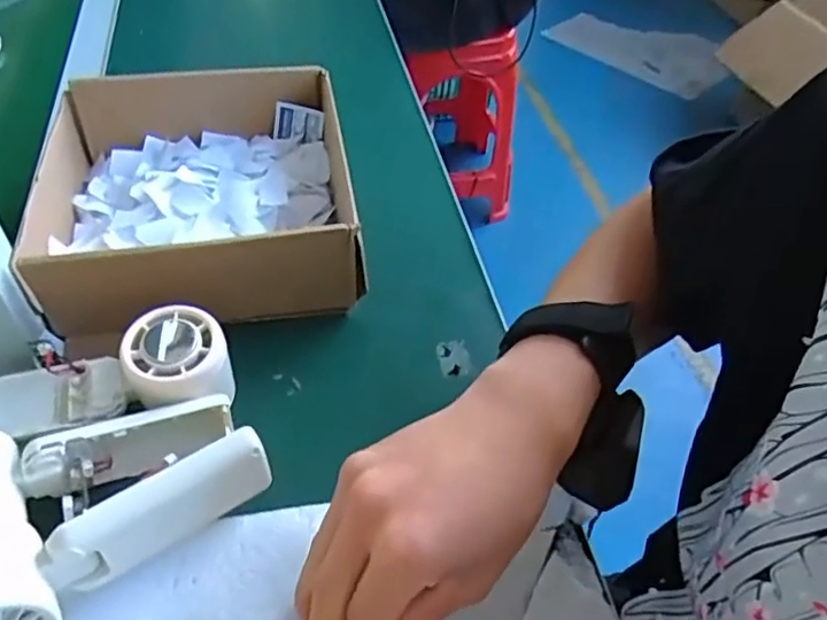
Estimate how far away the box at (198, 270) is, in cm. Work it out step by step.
Endpoints: (13, 253), (364, 255)
Actual size ≈ 25.4 cm
Size in pixels = √((364 - 13)² + (255 - 253)²) = 351 px
Focal length ≈ 670 px
Distance from the camera = focal length × actual size / size in pixels = 670 × 25.4 / 351 = 48.5 cm
